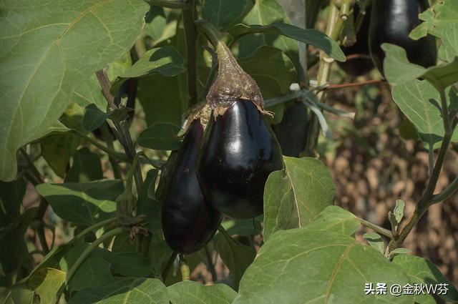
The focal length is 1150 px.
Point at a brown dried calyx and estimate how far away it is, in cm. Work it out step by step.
Location: (232, 84)
Opposite edges: (217, 46), (262, 113)
Apparent size = sqrt((262 - 217)^2 + (113 - 46)^2) = 81 px
Real size ≈ 8.9 cm
Distance from the camera = focal length * real size / apparent size = 1150 * 8.9 / 81 = 126.4 cm
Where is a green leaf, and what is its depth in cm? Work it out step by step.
Location: (293, 34)
Opposite edges: (235, 26), (342, 51)
Apparent size = sqrt((342 - 235)^2 + (51 - 26)^2) = 110 px
Real size ≈ 12.5 cm
Distance from the camera = focal length * real size / apparent size = 1150 * 12.5 / 110 = 130.7 cm
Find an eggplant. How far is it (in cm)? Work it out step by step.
Location: (185, 197)
Opposite edges: (187, 253), (189, 124)
Apparent size = sqrt((189 - 187)^2 + (253 - 124)^2) = 129 px
Real size ≈ 14.5 cm
Distance from the camera = focal length * real size / apparent size = 1150 * 14.5 / 129 = 129.3 cm
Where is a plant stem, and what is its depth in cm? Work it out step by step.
Location: (89, 250)
Opposite edges: (65, 279), (122, 227)
Apparent size = sqrt((122 - 65)^2 + (279 - 227)^2) = 77 px
Real size ≈ 9.2 cm
Distance from the camera = focal length * real size / apparent size = 1150 * 9.2 / 77 = 137.4 cm
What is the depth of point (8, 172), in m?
1.13
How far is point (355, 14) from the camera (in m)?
1.80
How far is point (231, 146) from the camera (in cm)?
121.0
